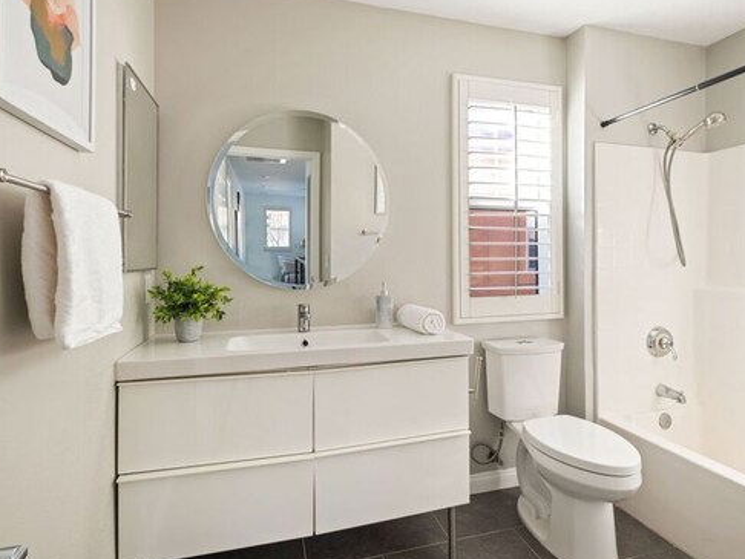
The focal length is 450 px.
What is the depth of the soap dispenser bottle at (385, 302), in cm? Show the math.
Edge pixels: (384, 282), (384, 327)
Actual span ~ 20.2 cm
Apparent span = 327 - 282 = 45 px
Depth = focal length * actual span / apparent span = 450 * 20.2 / 45 = 202.0 cm
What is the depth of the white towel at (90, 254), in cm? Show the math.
Edge pixels: (68, 183), (74, 349)
Actual span ~ 32.4 cm
Apparent span = sqrt((74 - 68)**2 + (349 - 183)**2) = 166 px
Depth = focal length * actual span / apparent span = 450 * 32.4 / 166 = 87.8 cm
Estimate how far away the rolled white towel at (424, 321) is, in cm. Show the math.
Edge pixels: (395, 313), (446, 326)
Actual span ~ 21.2 cm
Apparent span = sqrt((446 - 395)**2 + (326 - 313)**2) = 53 px
Depth = focal length * actual span / apparent span = 450 * 21.2 / 53 = 180.0 cm
